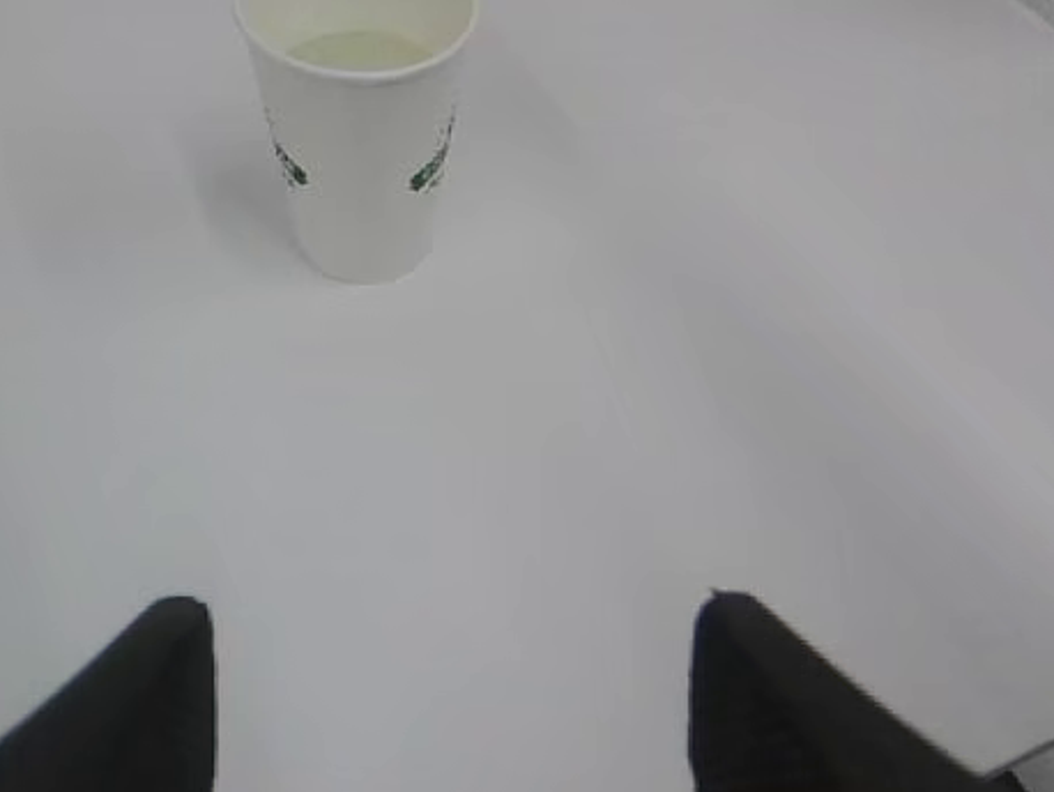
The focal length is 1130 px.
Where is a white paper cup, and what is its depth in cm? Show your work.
Location: (353, 17)
Endpoints: (260, 87), (454, 125)
Size in pixels = √((454 − 260)² + (125 − 87)²) = 198 px
Actual size ≈ 7.1 cm
Distance = focal length × actual size ÷ size in pixels = 1130 × 7.1 ÷ 198 = 40.5 cm
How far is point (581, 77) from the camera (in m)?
0.55
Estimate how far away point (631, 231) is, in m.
0.49
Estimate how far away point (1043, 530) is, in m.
0.40
